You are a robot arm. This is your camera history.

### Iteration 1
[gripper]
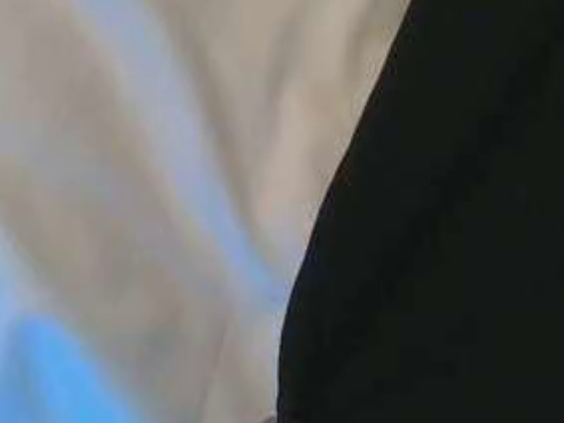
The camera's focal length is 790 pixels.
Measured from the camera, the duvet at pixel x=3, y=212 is eleven inches away.
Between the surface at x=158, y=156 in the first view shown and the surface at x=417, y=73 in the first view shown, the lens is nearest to the surface at x=158, y=156 in the first view shown.
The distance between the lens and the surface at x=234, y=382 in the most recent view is twelve inches.

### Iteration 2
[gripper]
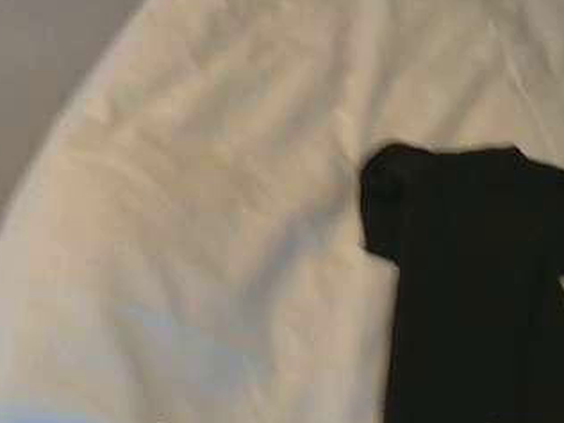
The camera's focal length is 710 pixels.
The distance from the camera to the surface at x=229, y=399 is sixteen inches.
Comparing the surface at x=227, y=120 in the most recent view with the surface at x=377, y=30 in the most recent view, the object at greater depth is the surface at x=377, y=30 in the most recent view.

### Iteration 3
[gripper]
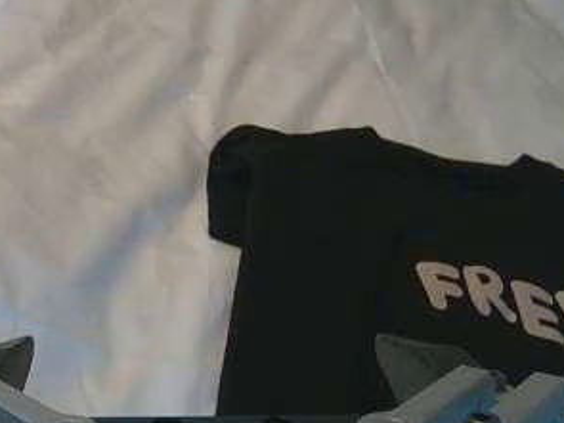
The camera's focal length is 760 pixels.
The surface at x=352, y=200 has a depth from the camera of twenty-five inches.
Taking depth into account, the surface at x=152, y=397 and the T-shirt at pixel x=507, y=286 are twelve inches apart.
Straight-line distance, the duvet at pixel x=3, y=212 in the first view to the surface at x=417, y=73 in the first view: nine inches.
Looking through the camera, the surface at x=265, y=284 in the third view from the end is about thirteen inches away.
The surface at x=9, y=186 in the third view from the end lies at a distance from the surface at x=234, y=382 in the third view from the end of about five inches.
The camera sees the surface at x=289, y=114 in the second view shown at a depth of twenty-eight inches.
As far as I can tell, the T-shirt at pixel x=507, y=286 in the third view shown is twenty-four inches from the camera.
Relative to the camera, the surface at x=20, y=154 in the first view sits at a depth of twelve inches.
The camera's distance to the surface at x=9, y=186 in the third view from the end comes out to twelve inches.
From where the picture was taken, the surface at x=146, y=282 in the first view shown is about twelve inches away.
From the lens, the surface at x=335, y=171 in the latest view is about twenty-six inches away.
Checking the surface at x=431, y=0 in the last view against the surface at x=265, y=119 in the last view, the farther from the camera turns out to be the surface at x=431, y=0 in the last view.
